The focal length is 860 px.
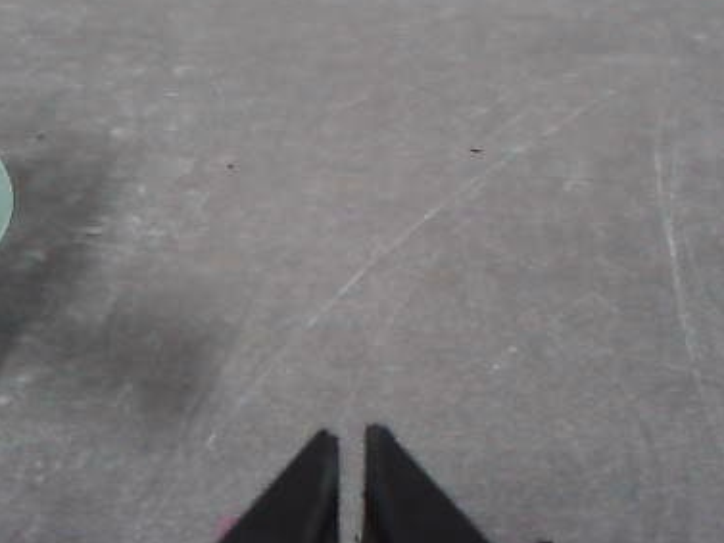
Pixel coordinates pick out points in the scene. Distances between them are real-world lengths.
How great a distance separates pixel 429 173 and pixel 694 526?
0.719 feet

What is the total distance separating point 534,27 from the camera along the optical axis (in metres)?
0.608

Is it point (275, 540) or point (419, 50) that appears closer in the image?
point (275, 540)

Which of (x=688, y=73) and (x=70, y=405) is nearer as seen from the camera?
(x=70, y=405)

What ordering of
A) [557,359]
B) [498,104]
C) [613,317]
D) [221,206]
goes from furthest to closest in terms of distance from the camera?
[498,104], [221,206], [613,317], [557,359]

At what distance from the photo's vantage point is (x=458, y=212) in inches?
15.77

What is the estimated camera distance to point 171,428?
28.2 centimetres

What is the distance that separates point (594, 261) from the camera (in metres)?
0.371

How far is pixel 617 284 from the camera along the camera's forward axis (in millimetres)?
358

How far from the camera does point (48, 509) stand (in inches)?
9.96

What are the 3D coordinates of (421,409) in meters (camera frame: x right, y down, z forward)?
(0.020, 0.047, 0.294)

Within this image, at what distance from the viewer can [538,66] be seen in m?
0.550

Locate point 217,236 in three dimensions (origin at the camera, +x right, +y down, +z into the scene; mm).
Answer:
(-63, -15, 375)

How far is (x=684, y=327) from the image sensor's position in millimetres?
337

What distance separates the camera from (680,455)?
28.3 centimetres

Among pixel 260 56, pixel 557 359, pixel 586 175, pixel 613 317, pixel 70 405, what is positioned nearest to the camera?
pixel 70 405

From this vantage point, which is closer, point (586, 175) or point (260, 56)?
point (586, 175)

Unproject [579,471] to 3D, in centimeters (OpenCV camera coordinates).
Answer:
(6.8, 6.3, 27.5)

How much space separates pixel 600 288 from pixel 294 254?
127 mm

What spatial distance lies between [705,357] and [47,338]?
0.792ft

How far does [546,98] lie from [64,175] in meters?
0.274

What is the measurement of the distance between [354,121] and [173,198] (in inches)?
4.77

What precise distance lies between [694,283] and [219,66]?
0.309m
